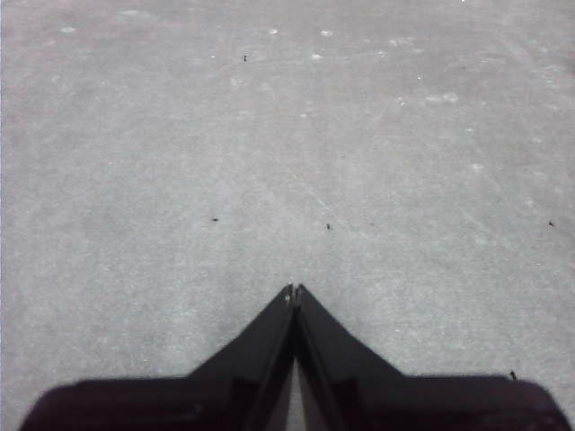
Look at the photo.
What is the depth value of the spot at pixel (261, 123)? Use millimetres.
349 millimetres
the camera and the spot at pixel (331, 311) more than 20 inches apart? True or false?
False
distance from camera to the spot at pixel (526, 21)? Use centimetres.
55.8 centimetres
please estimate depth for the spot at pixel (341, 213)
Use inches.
10.7 inches
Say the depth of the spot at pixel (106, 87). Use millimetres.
383 millimetres
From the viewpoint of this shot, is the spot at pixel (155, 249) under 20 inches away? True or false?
True
